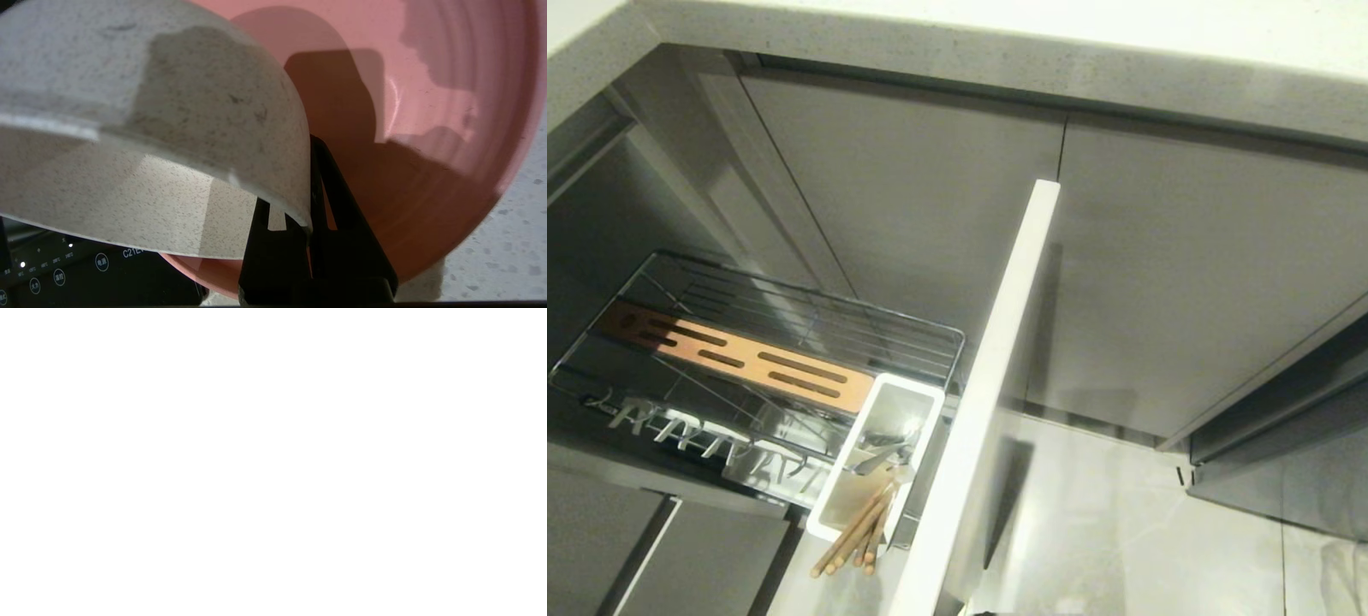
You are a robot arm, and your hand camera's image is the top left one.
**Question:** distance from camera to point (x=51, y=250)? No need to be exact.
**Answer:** Looks like 23cm.

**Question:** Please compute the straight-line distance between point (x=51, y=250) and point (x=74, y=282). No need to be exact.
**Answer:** Roughly 3cm in a straight line.

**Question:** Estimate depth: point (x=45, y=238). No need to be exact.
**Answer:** Depth: 24cm.

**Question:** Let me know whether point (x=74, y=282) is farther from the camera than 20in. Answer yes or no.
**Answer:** no

